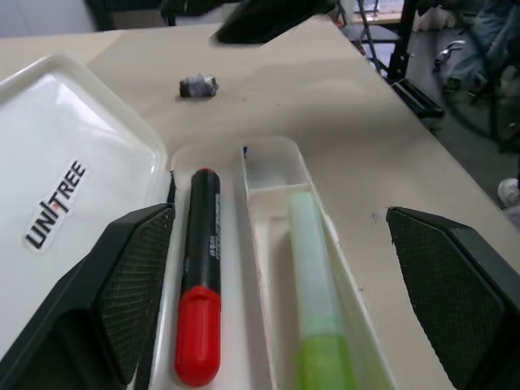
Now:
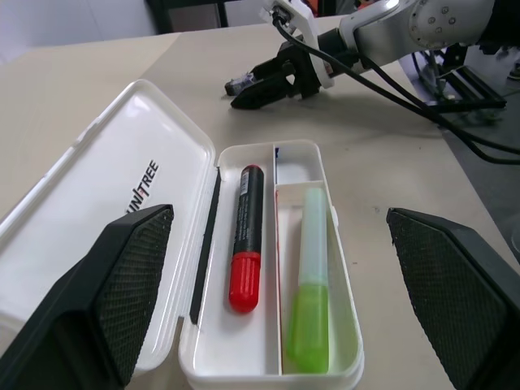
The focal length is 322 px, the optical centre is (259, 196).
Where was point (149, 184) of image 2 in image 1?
[69, 194]
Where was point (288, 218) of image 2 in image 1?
[268, 235]
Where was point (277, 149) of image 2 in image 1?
[245, 148]
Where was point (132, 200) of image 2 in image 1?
[39, 219]
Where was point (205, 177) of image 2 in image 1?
[155, 184]
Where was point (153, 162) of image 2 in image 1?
[77, 164]
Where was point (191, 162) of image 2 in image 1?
[135, 166]
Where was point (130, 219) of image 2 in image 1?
on the gripper
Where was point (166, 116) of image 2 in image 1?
[99, 105]
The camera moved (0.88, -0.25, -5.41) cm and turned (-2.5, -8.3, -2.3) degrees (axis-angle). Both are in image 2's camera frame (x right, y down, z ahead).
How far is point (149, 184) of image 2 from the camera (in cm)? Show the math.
In image 1: (69, 194)
Lens distortion: small
Without the rotation = (69, 194) rotated by (2.5, 8.3, 2.3) degrees = (128, 174)
Disparity in x = 128 - 149 = -21 px
Pixels from centre = 128 - 259 = -131 px
Depth = (focal length × move right - pixels from centre × move ahead) / disparity = (322 × 0.88 - (-131) × (-5.41)) / (-21) = (283.36 - 708.71) / (-21) = -425.35 / (-21) = 20.3 cm
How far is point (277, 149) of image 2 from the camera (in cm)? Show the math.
In image 1: (245, 148)
Lens distortion: small
Without the rotation = (245, 148) rotated by (2.5, 8.3, 2.3) degrees = (294, 134)
Disparity in x = 294 - 277 = 17 px
Pixels from centre = 294 - 259 = 35 px
Depth = (focal length × move right - pixels from centre × move ahead) / disparity = (322 × 0.88 - 35 × (-5.41)) / 17 = (283.36 - (-189.35)) / 17 = 472.71 / 17 = 27.8 cm
